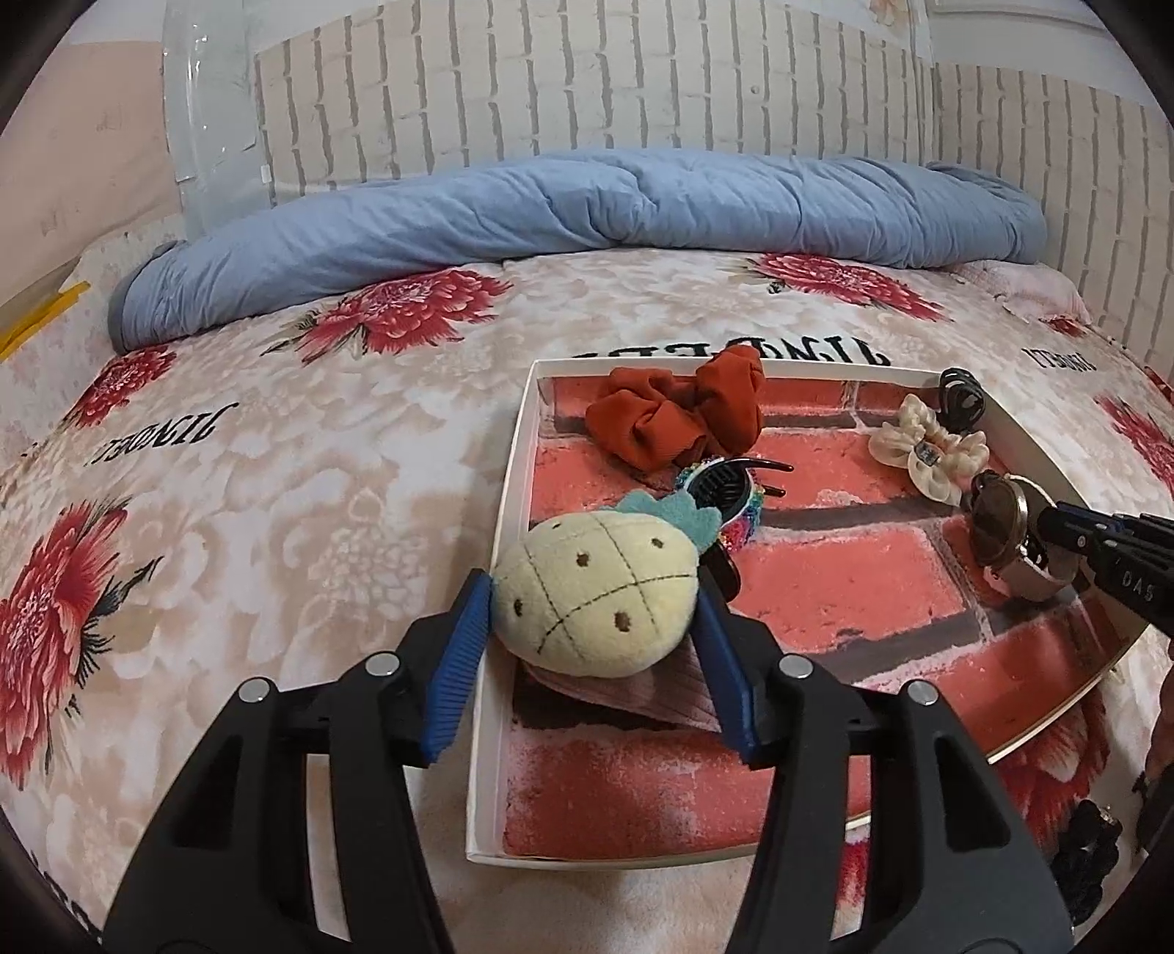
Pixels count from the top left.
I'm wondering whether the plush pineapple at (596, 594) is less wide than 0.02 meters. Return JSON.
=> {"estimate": false}
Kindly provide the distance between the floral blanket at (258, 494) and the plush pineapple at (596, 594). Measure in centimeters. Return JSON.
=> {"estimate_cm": 23.5}
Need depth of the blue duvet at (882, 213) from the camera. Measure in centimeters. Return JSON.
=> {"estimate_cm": 56.6}
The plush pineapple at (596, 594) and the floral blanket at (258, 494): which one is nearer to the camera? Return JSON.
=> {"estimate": "plush pineapple"}
